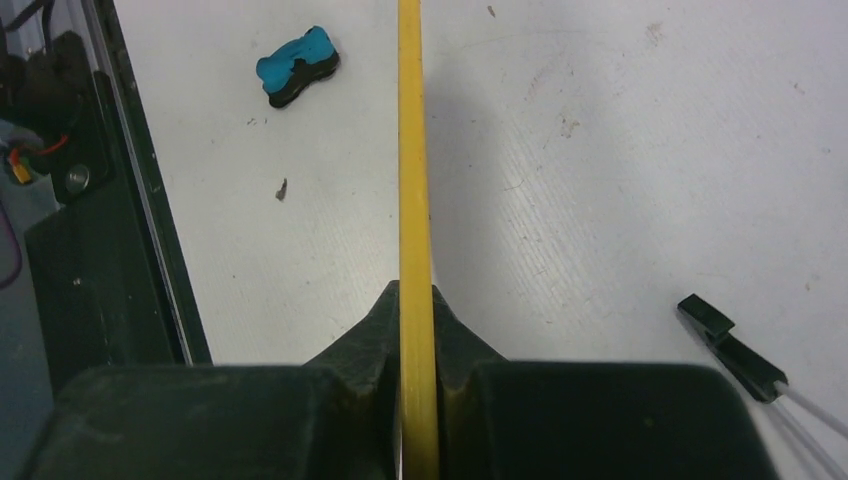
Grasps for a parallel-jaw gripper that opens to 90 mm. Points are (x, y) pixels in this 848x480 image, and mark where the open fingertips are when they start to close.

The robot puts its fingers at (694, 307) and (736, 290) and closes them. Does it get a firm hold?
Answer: No

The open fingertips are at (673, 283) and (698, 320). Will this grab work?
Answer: No

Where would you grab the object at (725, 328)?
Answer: [[697, 360], [744, 327]]

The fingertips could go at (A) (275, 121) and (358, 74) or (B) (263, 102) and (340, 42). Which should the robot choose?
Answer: B

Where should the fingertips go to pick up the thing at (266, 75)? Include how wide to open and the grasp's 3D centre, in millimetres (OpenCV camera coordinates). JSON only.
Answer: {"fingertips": [[262, 95], [340, 39]], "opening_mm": 89, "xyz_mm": [-110, -158, 397]}

